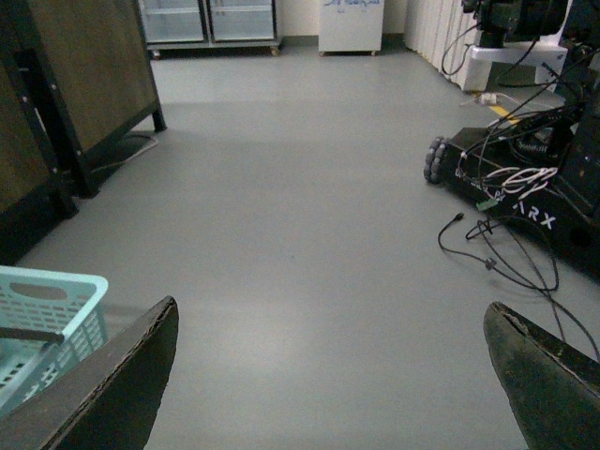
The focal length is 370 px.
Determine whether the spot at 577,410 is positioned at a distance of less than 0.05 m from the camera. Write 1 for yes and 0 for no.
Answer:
0
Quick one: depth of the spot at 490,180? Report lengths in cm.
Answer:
99 cm
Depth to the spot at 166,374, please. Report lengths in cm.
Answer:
9 cm
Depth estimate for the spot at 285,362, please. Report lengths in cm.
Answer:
69 cm
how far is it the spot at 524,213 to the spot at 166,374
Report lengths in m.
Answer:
1.02 m
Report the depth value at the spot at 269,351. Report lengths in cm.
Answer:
71 cm
